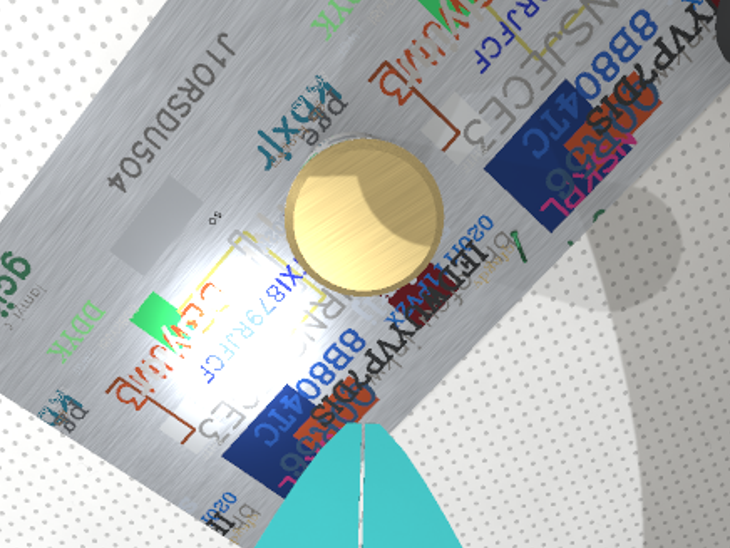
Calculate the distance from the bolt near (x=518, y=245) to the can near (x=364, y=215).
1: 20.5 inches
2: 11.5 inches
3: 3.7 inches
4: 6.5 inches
4
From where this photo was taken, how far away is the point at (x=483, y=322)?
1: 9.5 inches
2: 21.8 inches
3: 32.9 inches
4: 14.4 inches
4
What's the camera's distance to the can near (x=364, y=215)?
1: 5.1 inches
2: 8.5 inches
2
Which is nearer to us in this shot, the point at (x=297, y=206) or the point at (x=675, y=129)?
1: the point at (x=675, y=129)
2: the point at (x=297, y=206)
2
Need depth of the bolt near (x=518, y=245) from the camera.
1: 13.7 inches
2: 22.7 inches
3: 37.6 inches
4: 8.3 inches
1
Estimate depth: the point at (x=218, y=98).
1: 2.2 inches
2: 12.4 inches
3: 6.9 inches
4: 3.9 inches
2
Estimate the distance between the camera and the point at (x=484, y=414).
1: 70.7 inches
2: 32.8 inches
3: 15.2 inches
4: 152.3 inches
3
